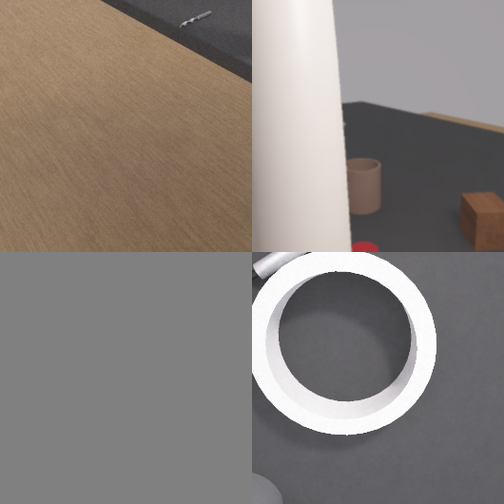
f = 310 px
the plug at (x=277, y=260) distance to camera - 6.1 inches
point (x=450, y=336) / the plug at (x=277, y=260) distance - 4.0 inches
measured distance point (x=431, y=389) to point (x=337, y=261) - 3.6 inches
